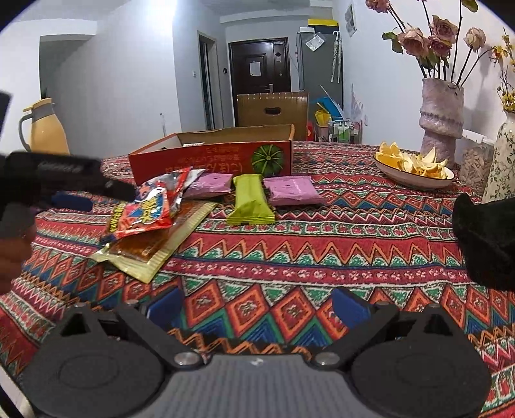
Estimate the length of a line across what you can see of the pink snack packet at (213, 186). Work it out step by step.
True size ≈ 6.4 cm
Edge pixels: (189, 186), (230, 186)
Size in pixels = 230 − 189 = 41 px
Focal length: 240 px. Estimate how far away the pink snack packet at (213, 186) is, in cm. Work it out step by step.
Distance = focal length × true size ÷ size in pixels = 240 × 6.4 ÷ 41 = 37.5 cm
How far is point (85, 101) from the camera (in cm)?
252.4
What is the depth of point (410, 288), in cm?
17.7
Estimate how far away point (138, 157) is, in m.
0.42
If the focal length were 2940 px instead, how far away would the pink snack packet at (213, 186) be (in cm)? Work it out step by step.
Distance = focal length × true size ÷ size in pixels = 2940 × 6.4 ÷ 41 = 458.9 cm
